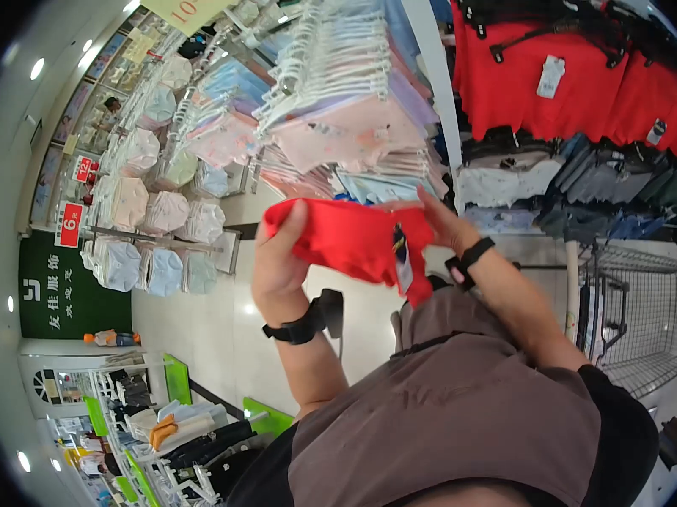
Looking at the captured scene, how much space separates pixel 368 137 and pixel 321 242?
35.5cm

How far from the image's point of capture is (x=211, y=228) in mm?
1796

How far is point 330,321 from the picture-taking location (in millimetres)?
346

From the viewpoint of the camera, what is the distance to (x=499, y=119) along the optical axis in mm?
412

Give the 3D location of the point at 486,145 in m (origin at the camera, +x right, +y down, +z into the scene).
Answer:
(0.392, -0.295, 0.572)

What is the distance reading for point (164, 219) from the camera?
1.470m

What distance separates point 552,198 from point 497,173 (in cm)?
51.8

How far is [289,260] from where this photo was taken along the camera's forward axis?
0.257 m

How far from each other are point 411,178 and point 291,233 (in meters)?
0.536

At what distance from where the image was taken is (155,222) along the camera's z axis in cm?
144.5

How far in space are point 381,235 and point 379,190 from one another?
55.2 cm

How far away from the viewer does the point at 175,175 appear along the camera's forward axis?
1.515 m

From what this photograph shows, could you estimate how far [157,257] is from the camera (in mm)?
1426

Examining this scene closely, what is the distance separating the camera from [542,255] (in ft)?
3.596

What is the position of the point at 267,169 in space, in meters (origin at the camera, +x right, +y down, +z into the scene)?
(-0.255, -0.297, 0.863)

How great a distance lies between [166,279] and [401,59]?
5.835ft

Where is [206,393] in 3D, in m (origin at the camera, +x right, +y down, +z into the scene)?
(-1.466, 1.503, 2.259)
